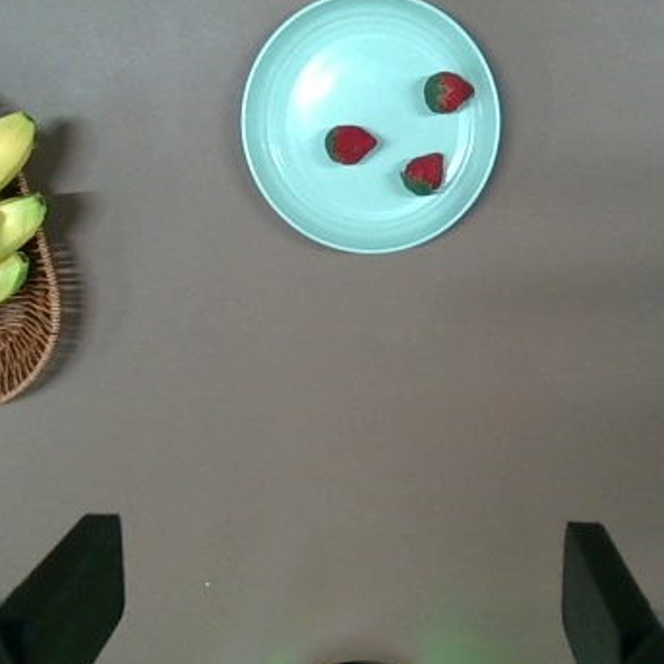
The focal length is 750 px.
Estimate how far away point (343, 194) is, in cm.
60.7
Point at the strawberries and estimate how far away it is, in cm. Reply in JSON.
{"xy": [351, 144], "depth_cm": 57.3}
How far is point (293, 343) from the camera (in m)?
0.644
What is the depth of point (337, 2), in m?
0.557
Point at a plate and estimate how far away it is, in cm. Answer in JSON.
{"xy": [328, 49], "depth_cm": 58.0}
